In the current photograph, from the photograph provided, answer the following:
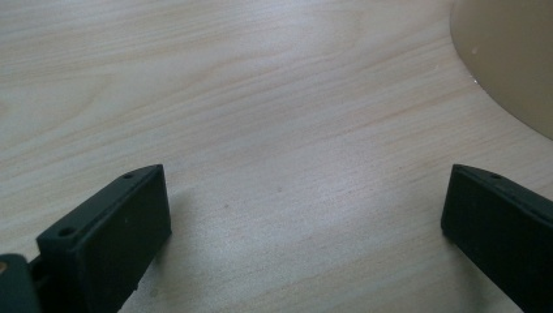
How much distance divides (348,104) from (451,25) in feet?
0.26

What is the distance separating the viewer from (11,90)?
0.14 meters

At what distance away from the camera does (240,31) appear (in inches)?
6.01

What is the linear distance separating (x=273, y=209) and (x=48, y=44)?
145mm

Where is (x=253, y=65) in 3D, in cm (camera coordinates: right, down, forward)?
(-1.2, -4.6, 14.4)

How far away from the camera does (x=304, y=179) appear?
121 mm

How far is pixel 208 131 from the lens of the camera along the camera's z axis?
12.9 cm

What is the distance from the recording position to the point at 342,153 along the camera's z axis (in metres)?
0.13

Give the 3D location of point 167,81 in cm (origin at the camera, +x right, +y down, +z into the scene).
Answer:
(-5.4, -3.7, 13.9)

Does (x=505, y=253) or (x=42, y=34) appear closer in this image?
(x=505, y=253)

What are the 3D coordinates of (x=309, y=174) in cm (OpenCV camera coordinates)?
(1.4, 0.7, 12.2)

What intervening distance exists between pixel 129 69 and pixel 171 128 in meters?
0.04

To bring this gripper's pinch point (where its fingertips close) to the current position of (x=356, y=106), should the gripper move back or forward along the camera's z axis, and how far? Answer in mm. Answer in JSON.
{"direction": "forward", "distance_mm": 22}

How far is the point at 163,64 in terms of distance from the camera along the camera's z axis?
14.3cm

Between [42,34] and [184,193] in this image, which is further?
[42,34]

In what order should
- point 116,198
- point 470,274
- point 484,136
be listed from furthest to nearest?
point 484,136, point 470,274, point 116,198

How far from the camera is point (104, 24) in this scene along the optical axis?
0.502 feet

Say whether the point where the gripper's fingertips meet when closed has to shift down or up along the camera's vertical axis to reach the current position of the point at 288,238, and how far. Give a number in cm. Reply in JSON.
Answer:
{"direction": "down", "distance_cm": 2.5}

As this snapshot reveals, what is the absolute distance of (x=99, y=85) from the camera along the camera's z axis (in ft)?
0.45

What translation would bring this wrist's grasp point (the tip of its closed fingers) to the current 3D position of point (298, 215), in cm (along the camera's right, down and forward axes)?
(-0.1, 1.7, 0.2)

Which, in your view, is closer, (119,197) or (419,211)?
(119,197)

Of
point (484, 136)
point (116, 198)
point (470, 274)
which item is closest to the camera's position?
point (116, 198)

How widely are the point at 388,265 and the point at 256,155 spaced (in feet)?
0.23

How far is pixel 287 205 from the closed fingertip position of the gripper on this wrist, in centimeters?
1.4

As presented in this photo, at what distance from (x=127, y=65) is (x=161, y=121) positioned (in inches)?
1.54

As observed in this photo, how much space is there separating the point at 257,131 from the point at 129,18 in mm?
100

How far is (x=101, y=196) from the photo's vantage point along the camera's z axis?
0.224 ft
